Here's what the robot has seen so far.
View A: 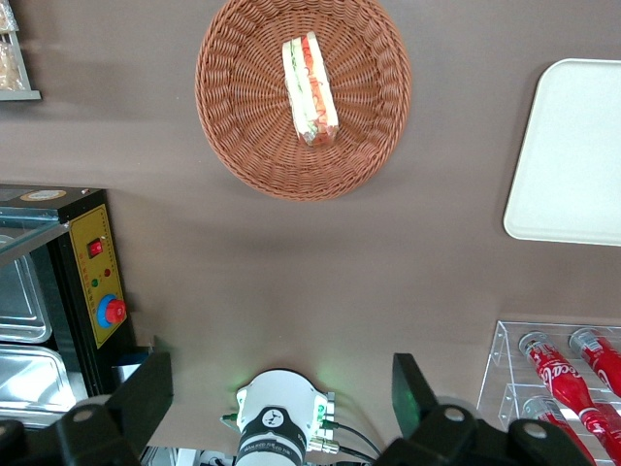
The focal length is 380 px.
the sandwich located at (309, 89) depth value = 18.4 inches.
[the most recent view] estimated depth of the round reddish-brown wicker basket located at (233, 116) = 22.3 inches.
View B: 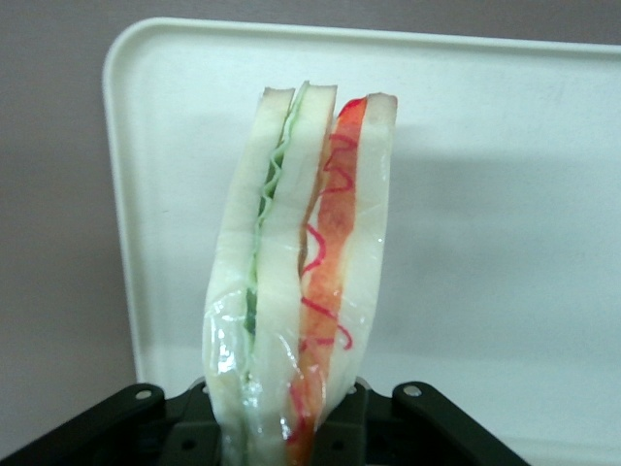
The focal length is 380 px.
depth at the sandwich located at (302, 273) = 4.2 inches.
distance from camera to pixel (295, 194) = 4.4 inches.
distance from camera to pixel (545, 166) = 7.9 inches.
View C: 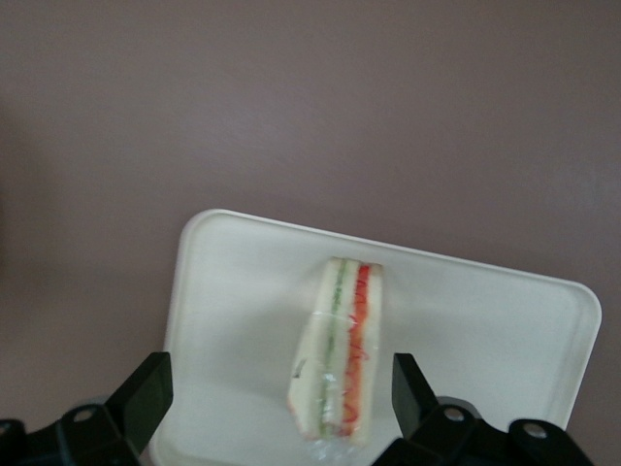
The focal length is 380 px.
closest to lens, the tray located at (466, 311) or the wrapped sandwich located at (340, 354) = The wrapped sandwich.
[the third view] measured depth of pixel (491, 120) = 12.5 inches.
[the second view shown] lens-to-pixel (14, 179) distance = 8.9 inches.
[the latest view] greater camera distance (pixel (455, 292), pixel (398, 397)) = Pixel (455, 292).
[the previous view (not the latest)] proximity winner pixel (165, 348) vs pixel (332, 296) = Pixel (332, 296).
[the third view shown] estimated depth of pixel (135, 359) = 14.0 inches.
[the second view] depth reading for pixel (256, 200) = 4.4 inches.
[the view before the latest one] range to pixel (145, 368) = 10.4 inches.
